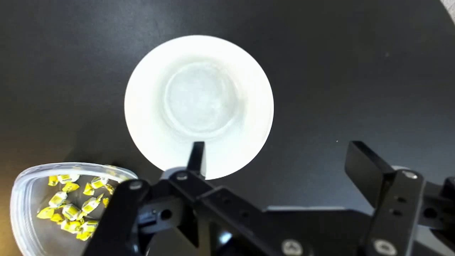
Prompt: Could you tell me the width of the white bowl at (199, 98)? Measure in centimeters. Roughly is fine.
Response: About 16 centimeters across.

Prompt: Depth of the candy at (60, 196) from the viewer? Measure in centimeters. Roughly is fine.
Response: 38 centimeters from the camera.

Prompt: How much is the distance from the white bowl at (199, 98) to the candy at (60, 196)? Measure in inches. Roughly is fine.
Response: Just about 10 inches.

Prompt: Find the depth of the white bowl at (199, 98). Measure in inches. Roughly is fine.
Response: About 14 inches.

